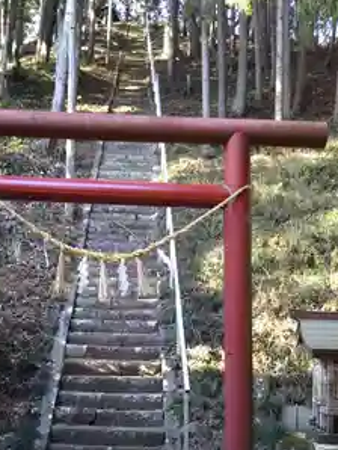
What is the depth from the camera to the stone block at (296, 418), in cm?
703.5
